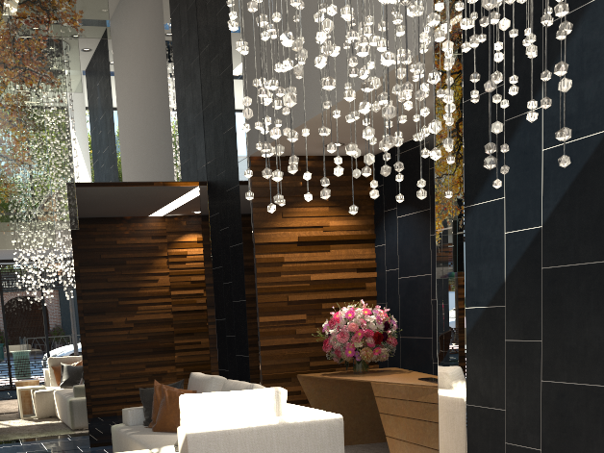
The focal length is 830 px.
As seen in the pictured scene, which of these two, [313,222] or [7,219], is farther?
[313,222]

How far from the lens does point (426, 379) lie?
650cm

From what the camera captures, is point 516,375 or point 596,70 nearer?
point 596,70

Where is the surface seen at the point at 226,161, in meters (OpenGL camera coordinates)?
(-0.77, 0.64, -8.87)

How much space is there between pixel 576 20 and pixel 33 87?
5270mm

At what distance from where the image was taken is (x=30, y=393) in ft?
27.8

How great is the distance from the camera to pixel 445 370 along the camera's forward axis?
16.7 feet

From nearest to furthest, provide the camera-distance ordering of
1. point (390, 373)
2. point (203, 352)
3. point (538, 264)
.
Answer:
1. point (538, 264)
2. point (390, 373)
3. point (203, 352)

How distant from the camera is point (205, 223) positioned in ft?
31.6

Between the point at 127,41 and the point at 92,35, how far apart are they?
1092mm

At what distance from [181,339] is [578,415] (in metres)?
8.74

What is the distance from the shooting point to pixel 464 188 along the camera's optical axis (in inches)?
196

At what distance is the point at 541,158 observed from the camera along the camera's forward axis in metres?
4.39

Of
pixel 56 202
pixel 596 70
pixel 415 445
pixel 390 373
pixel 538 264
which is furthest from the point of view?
pixel 56 202

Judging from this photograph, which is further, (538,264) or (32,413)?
(32,413)

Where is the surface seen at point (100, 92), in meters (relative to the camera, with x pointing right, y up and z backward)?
(-2.10, 1.35, -9.17)

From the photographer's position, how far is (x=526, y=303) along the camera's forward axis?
4422 mm

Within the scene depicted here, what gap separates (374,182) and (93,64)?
5.94 metres

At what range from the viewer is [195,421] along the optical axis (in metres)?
5.02

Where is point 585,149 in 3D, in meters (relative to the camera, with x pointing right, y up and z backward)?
(1.27, 0.32, -4.11)

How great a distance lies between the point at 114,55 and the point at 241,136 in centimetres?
184

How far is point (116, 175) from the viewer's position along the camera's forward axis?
913 centimetres

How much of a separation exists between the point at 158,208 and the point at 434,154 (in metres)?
8.56
